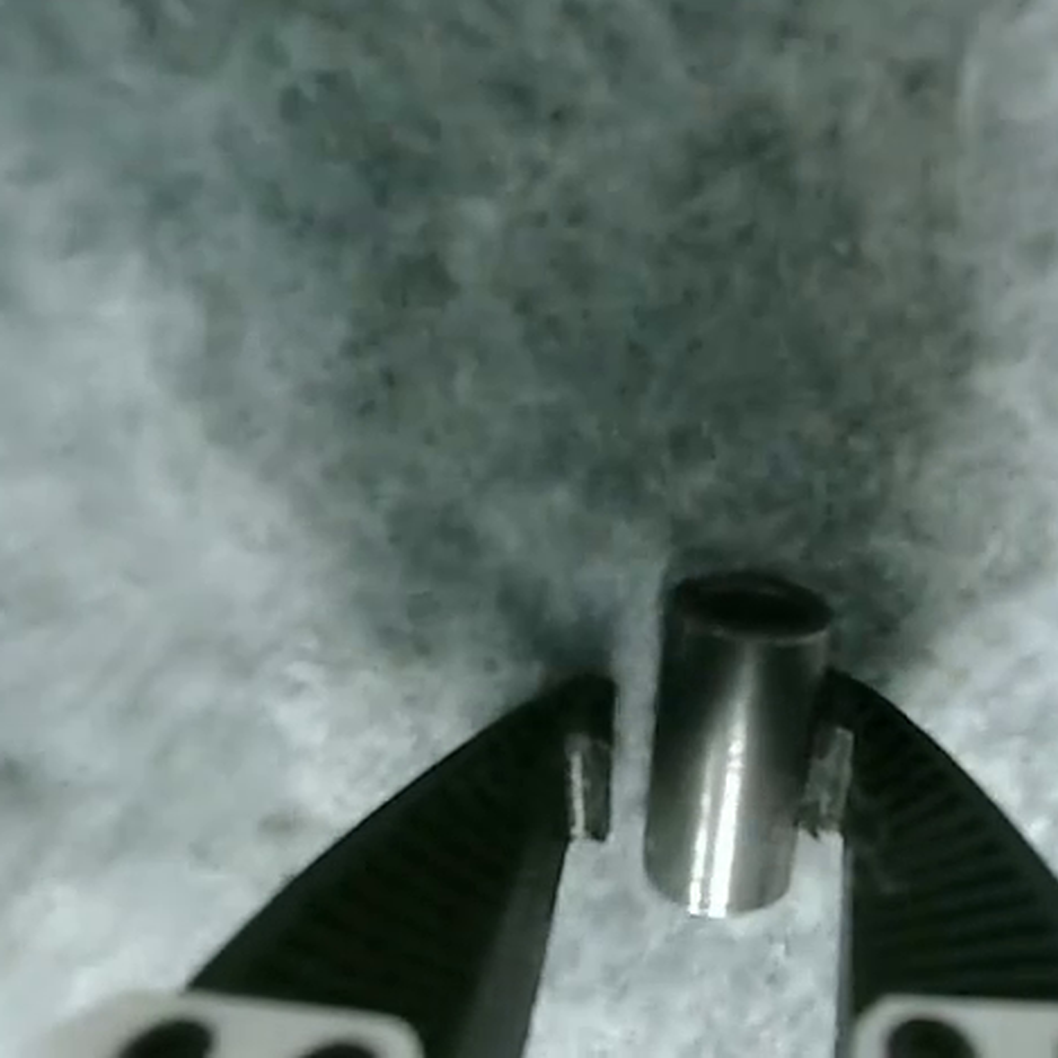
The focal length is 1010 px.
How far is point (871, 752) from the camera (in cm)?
10.7
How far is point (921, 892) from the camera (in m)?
0.091
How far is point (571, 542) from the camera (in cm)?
10.8
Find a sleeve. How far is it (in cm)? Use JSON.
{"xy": [727, 732], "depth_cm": 10.2}
